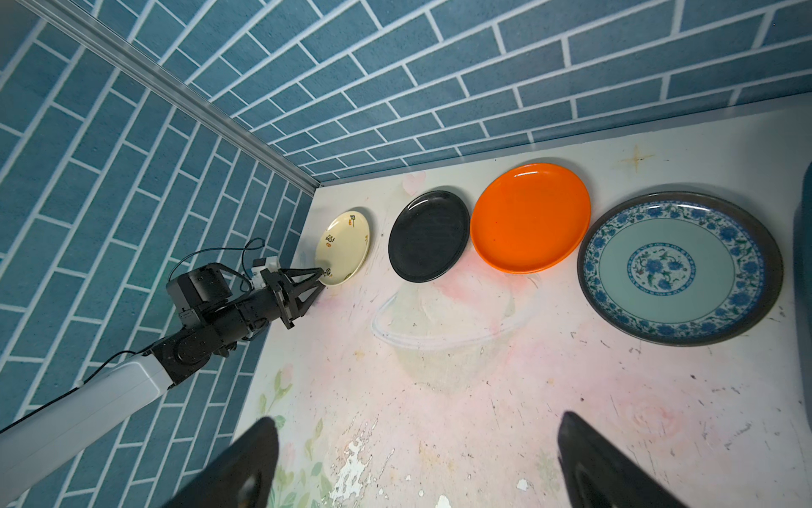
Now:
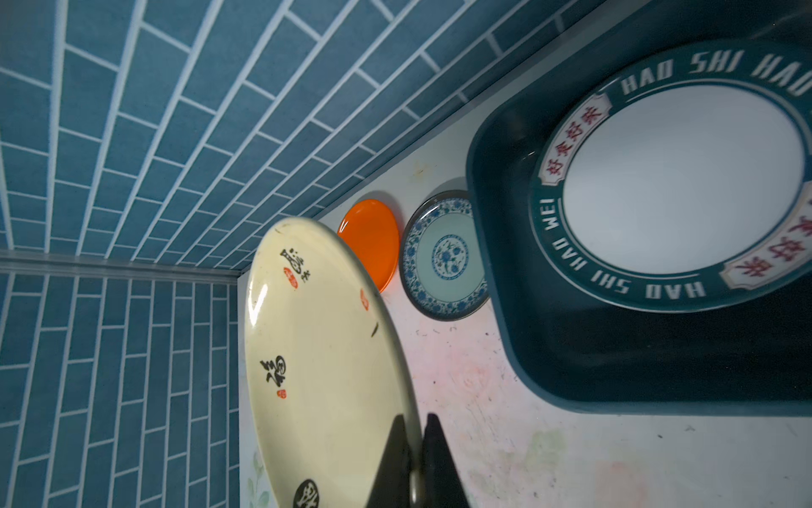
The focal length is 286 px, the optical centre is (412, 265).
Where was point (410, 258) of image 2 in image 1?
[595, 249]
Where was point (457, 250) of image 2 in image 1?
[676, 265]
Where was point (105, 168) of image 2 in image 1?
out of view
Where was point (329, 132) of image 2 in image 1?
[562, 66]
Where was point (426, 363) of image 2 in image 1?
[576, 373]
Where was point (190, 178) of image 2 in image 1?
[372, 48]
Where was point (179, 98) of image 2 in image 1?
out of view
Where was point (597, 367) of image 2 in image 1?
out of view
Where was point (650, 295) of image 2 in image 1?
out of view
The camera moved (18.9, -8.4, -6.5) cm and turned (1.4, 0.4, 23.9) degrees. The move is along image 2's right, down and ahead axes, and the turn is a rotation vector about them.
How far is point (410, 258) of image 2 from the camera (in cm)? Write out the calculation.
In image 1: (595, 249)
Lens distortion: small
Corrected for the turn = (595, 249) rotated by (-1.4, -0.4, -23.9) degrees = (571, 184)
Disparity in x = 571 - 410 = 161 px
Pixels from centre = 571 - 412 = 159 px
Depth = (focal length · move right - pixels from centre · move ahead) / disparity = (286 · 18.9 - 159 · (-6.5)) / 161 = (5405.4 - (-1033.5)) / 161 = 6438.9 / 161 = 40.0 cm
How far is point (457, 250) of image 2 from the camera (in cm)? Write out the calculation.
In image 1: (676, 265)
Lens distortion: small
Corrected for the turn = (676, 265) rotated by (-1.4, -0.4, -23.9) degrees = (650, 166)
Disparity in x = 650 - 457 = 193 px
Pixels from centre = 650 - 412 = 238 px
Depth = (focal length · move right - pixels from centre · move ahead) / disparity = (286 · 18.9 - 238 · (-6.5)) / 193 = (5405.4 - (-1547)) / 193 = 6952.4 / 193 = 36.0 cm
